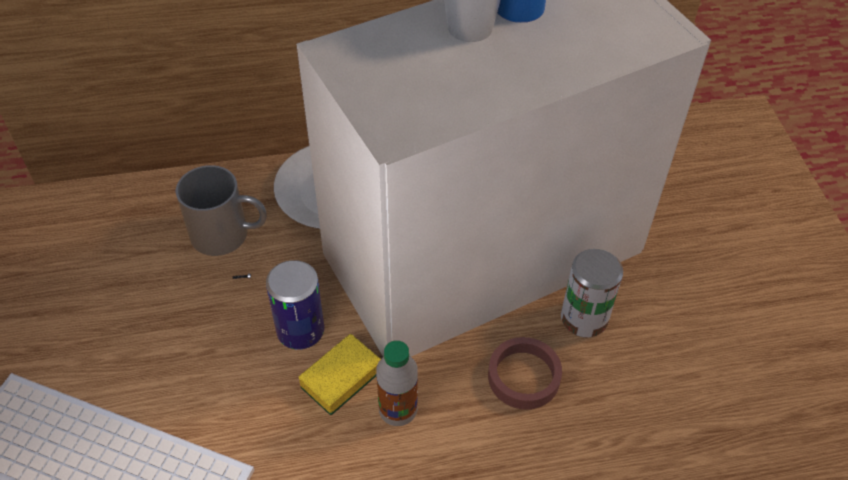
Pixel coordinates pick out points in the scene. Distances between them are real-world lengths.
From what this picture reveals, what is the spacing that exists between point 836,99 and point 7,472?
254.6 cm

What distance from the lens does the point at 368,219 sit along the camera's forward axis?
3.388 feet

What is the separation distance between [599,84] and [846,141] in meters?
1.987

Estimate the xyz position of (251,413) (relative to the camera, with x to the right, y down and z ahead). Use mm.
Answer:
(-223, 224, 1176)

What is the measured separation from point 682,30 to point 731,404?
0.489 meters

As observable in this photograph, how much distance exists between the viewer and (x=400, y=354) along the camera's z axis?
3.503 feet

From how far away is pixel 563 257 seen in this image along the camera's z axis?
1.239 meters

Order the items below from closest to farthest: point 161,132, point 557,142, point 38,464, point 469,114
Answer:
point 469,114 < point 557,142 < point 38,464 < point 161,132

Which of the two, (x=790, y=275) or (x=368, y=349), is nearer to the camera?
(x=368, y=349)

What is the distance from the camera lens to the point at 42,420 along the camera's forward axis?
1.149m

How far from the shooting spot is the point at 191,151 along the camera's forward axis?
1.844m

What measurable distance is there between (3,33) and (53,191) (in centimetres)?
34.4

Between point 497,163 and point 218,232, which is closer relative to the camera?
point 497,163

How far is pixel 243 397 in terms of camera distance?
1190 millimetres

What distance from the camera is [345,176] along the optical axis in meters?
1.054

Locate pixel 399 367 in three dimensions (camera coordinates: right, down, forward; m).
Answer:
(-0.029, 0.150, 1.071)

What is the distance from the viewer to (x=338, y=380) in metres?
1.174

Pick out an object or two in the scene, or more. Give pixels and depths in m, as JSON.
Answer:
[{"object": "mug", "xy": [219, 221], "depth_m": 1.279}, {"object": "bottle", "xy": [397, 384], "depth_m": 1.086}]
